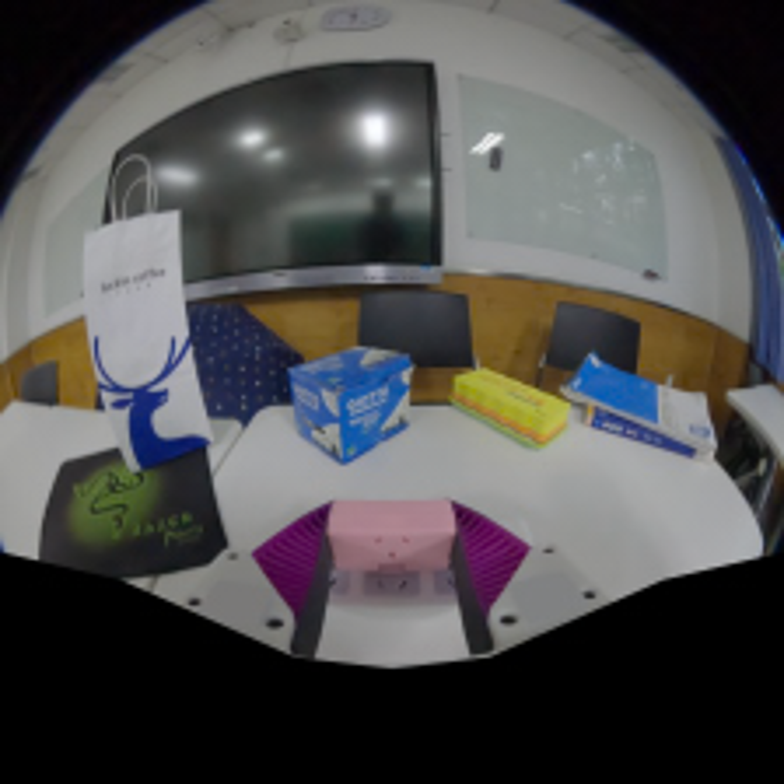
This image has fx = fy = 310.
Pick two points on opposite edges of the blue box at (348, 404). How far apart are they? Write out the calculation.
Actual size ≈ 13.6 cm
Opposite edges: (294, 414), (408, 395)
Size in pixels = √((408 − 294)² + (414 − 395)²) = 116 px
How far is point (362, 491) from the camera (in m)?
0.28
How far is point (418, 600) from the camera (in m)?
0.15
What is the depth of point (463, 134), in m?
1.00
